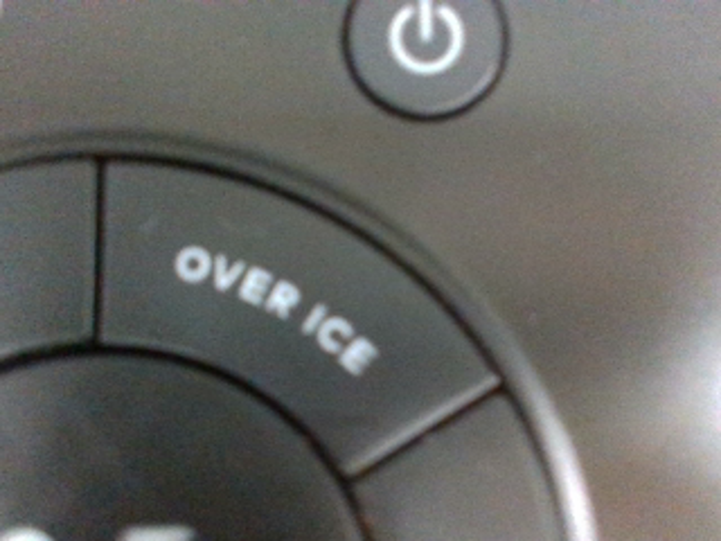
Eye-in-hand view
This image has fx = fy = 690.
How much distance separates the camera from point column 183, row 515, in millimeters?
Somewhere near 47 mm.

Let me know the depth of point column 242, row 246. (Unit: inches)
That's 1.9 in.

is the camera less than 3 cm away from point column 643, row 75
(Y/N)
N.

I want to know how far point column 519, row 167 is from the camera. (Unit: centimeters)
Roughly 5.2 cm.

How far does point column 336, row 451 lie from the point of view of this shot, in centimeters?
About 4.8 cm from the camera.

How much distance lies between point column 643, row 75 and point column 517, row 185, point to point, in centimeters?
About 1.3 cm apart.

